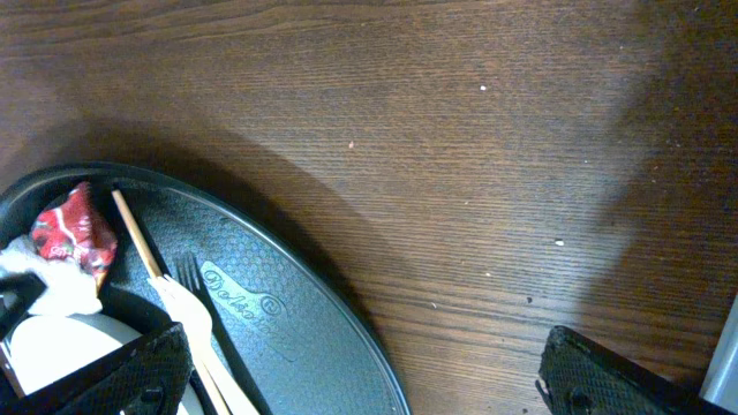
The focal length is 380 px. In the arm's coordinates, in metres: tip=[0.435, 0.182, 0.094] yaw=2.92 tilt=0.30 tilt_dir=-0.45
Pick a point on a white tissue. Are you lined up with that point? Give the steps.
White tissue: pixel (67, 299)
Going straight down, the gripper lands at: (425, 208)
Offset right in the picture ≈ -0.242 m
Offset up in the picture ≈ -0.088 m
Picture right, in the arm's axes = (cos(yaw), sin(yaw)) = (cos(2.92), sin(2.92)) = (-0.976, 0.220)
Picture up, in the arm's axes = (-sin(yaw), cos(yaw)) = (-0.220, -0.976)
Move = offset right × picture right + offset up × picture up = -0.242 × (-0.976, 0.220) + (-0.088) × (-0.220, -0.976) = (0.256, 0.033) m
Target = tip + move = (0.435, 0.182) + (0.256, 0.033) = (0.691, 0.215) m
Length of the move = √(0.256² + 0.033²) = 0.258 m
Lined up (within 0.02 m)? 0.258 ≥ 0.02, so no
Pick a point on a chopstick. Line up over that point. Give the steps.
Chopstick: pixel (140, 241)
Going straight down, the gripper lands at: (425, 208)
Offset right in the picture ≈ -0.184 m
Offset up in the picture ≈ -0.043 m
Picture right, in the arm's axes = (cos(yaw), sin(yaw)) = (cos(2.92), sin(2.92)) = (-0.976, 0.220)
Picture up, in the arm's axes = (-sin(yaw), cos(yaw)) = (-0.220, -0.976)
Move = offset right × picture right + offset up × picture up = -0.184 × (-0.976, 0.220) + (-0.043) × (-0.220, -0.976) = (0.189, 0.001) m
Target = tip + move = (0.435, 0.182) + (0.189, 0.001) = (0.624, 0.183) m
Length of the move = √(0.189² + 0.001²) = 0.189 m
Lined up before moving (within 0.02 m)? 0.189 ≥ 0.02, so no
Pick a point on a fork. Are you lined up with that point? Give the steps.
Fork: pixel (188, 266)
Going straight down, the gripper lands at: (425, 208)
Offset right in the picture ≈ -0.152 m
Offset up in the picture ≈ -0.059 m
Picture right, in the arm's axes = (cos(yaw), sin(yaw)) = (cos(2.92), sin(2.92)) = (-0.976, 0.220)
Picture up, in the arm's axes = (-sin(yaw), cos(yaw)) = (-0.220, -0.976)
Move = offset right × picture right + offset up × picture up = -0.152 × (-0.976, 0.220) + (-0.059) × (-0.220, -0.976) = (0.161, 0.024) m
Target = tip + move = (0.435, 0.182) + (0.161, 0.024) = (0.596, 0.206) m
Length of the move = √(0.161² + 0.024²) = 0.163 m
Lined up (within 0.02 m)? 0.163 ≥ 0.02, so no
